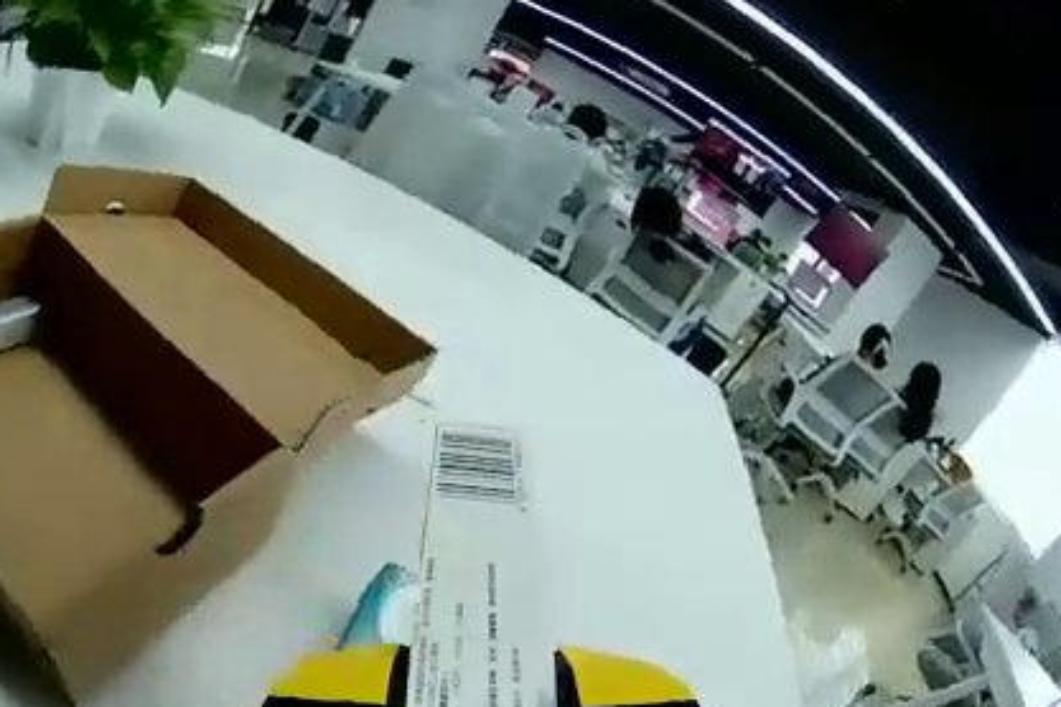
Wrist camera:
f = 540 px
Where the barcode label near (x=479, y=461) is the reference, is the box near (x=110, y=461) right or left of it in the photo?
A: left
B: right
A: left
In the photo, compared with the box near (x=110, y=461), is the potted plant near (x=118, y=16) down or up?
A: down
B: up
B: up
Someone wants to drag the potted plant near (x=118, y=16) to the barcode label near (x=479, y=461). Do they drag it right or left in the picture?
A: right
B: left
A: right
